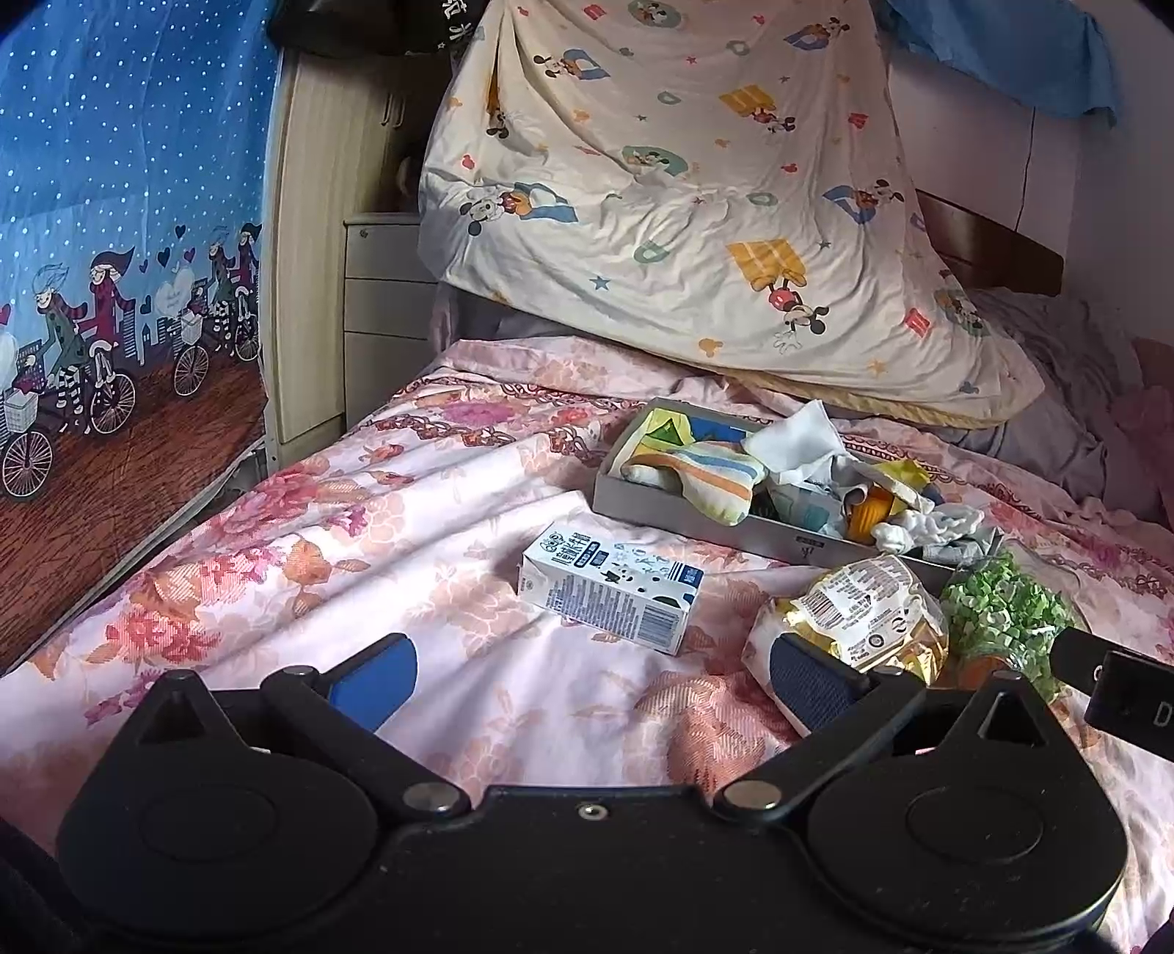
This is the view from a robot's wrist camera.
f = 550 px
[request] Along whichever side is longest, how long is the white milk carton (centimetres)?
[reply] Approx. 11.3 cm.
[request] Give the depth of the white milk carton relative to the camera. Give it in centimetres.
[reply] Approx. 33.8 cm.
